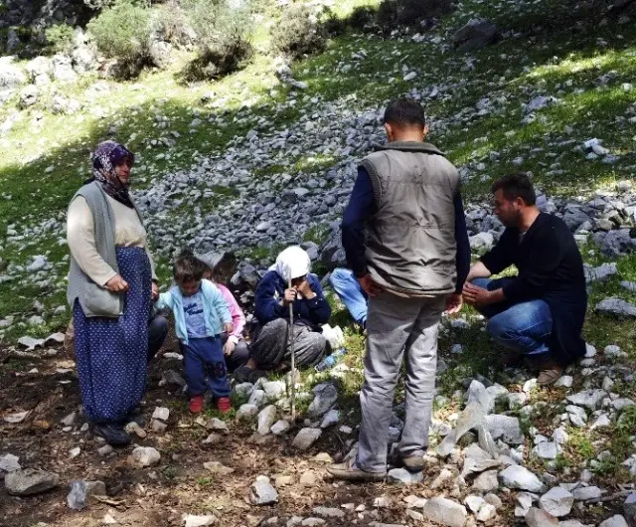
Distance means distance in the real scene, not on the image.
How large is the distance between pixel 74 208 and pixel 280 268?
202cm

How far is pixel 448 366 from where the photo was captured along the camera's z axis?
5.85 metres

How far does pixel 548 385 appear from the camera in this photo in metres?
5.22

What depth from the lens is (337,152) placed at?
495 inches

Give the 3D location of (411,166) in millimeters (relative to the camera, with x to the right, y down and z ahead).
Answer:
(617, -637, 4141)

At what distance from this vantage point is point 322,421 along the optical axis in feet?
18.4

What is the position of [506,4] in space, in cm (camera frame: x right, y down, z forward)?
(487, -670, 1630)

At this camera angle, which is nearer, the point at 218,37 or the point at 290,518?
the point at 290,518

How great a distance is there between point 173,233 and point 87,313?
5.91 m

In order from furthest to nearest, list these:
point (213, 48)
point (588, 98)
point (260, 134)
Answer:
point (213, 48), point (260, 134), point (588, 98)

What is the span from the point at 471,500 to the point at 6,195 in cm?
1331

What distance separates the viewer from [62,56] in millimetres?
19234

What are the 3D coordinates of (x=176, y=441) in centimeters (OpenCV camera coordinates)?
(-127, 160, 566)

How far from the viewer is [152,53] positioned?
1834cm

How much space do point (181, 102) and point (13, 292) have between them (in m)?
8.17

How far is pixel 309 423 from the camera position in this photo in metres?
5.65

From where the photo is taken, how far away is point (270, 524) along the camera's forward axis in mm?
4328

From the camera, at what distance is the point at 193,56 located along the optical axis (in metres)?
18.5

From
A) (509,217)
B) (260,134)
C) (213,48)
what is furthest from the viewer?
(213,48)

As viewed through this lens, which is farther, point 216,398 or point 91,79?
point 91,79

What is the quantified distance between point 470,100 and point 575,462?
9591mm

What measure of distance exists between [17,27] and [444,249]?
23.1 metres

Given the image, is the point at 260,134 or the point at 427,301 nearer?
the point at 427,301
